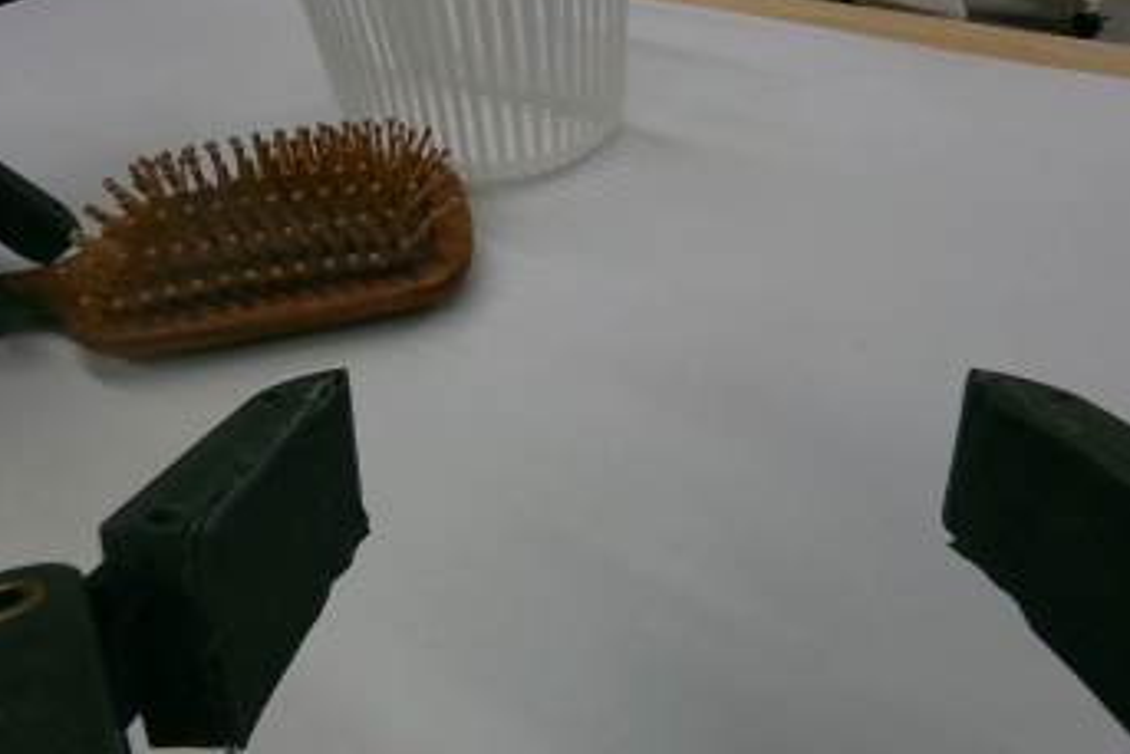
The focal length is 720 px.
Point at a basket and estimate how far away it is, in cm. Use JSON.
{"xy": [469, 64], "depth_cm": 25.0}
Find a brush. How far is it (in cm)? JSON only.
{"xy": [268, 251], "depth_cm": 22.9}
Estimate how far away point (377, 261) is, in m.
0.230
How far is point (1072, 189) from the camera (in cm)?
26.0
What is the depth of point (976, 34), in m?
0.408
